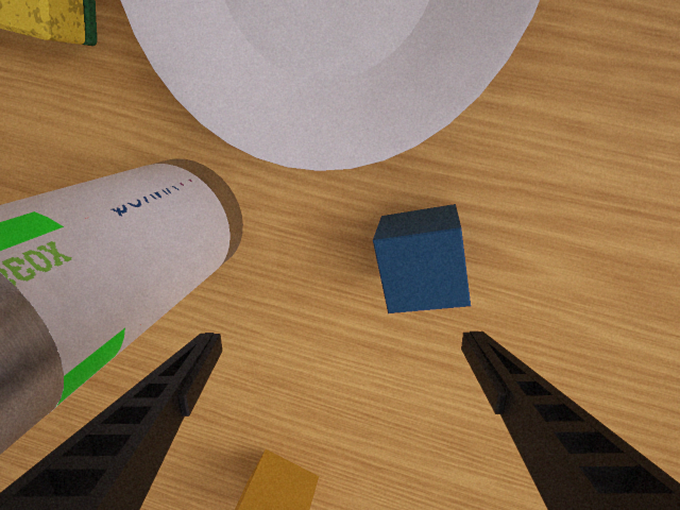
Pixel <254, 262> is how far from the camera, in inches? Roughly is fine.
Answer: 8 in or so.
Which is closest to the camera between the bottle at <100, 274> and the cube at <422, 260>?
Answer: The bottle, it seems.
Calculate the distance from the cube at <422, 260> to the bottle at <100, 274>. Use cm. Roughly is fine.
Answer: My estimate is 11 cm.
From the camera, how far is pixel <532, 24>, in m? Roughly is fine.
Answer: Depth: 0.14 m.
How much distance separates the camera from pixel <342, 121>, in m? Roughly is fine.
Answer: 0.16 m from the camera.
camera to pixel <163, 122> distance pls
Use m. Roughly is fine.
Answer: About 0.19 m from the camera.
